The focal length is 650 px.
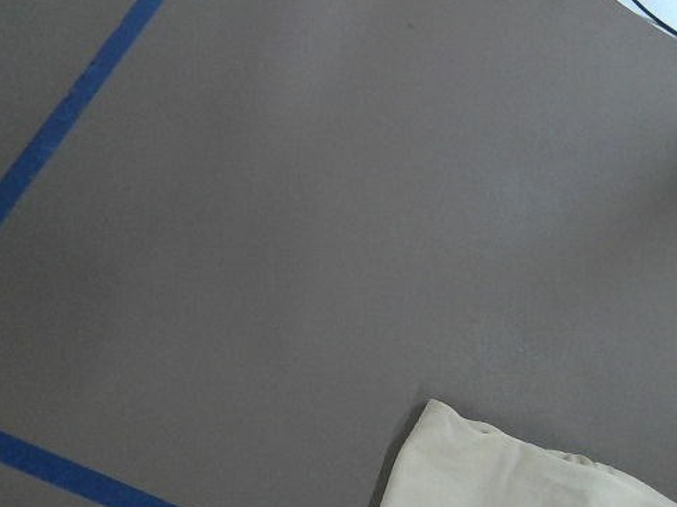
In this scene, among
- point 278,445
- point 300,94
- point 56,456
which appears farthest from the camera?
point 300,94

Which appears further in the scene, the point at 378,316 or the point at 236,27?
the point at 236,27

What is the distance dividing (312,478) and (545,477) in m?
0.117

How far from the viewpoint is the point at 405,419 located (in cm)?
29.5

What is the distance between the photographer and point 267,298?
0.293m

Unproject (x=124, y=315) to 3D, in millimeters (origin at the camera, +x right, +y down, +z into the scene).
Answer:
(-89, 26, 273)

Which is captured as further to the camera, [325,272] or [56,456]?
[325,272]

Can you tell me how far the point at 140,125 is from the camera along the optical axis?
0.994 feet

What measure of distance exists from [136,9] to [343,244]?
0.151 meters

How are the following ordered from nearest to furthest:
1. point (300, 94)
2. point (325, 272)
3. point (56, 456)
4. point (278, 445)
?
1. point (56, 456)
2. point (278, 445)
3. point (325, 272)
4. point (300, 94)

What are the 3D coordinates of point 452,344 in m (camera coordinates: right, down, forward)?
(0.056, 0.045, 0.314)

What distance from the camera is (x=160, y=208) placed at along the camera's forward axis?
29.3 centimetres

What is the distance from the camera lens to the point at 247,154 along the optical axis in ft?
1.032

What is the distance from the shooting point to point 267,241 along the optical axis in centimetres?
30.3

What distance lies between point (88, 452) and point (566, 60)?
1.133 ft

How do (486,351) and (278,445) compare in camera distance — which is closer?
(278,445)

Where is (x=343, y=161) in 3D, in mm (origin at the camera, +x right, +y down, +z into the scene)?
(3, -47, 329)

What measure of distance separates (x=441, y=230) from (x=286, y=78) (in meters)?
0.111

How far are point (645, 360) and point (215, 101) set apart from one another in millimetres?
266

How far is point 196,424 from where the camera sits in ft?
0.874

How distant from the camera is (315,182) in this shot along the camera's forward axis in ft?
1.053

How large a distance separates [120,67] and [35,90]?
1.52 inches

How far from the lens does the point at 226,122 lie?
0.317 metres
